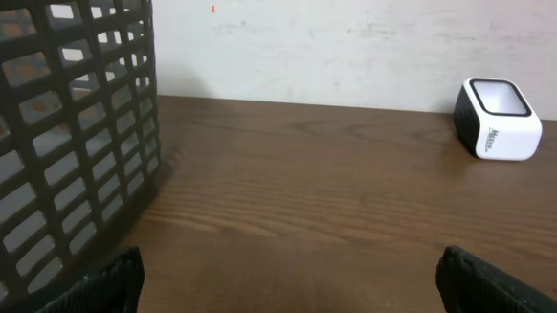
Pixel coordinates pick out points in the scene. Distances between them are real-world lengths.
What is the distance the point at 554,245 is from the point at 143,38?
465 millimetres

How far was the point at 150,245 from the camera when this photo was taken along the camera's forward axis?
1.028 feet

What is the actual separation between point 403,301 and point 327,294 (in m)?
0.066

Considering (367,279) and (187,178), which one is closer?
(367,279)

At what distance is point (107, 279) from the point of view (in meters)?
0.083

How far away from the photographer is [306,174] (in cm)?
41.5

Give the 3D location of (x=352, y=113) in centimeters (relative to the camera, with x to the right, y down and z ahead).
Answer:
(14.0, -8.1, 58.1)

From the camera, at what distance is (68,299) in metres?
0.069

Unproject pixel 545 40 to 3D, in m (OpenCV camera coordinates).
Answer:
(0.459, -0.199, 0.509)

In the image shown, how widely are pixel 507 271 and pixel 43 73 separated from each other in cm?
44.2

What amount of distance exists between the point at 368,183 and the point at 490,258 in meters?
0.154

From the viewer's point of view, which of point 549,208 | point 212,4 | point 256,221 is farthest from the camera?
point 212,4

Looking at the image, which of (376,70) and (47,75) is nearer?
(47,75)

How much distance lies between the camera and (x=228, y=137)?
49.6 centimetres

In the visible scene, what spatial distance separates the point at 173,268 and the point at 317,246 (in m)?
0.139

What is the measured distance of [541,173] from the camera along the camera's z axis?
42.6 centimetres

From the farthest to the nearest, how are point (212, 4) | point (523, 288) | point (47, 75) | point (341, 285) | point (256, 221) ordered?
point (212, 4) → point (256, 221) → point (341, 285) → point (47, 75) → point (523, 288)

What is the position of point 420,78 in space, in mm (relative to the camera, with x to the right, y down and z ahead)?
(265, -146, 566)

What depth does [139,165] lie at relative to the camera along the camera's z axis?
1.042 ft

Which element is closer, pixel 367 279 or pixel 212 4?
pixel 367 279

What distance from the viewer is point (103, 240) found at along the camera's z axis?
31.5 centimetres

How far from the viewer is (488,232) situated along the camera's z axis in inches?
13.08

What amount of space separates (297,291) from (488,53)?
0.531 meters
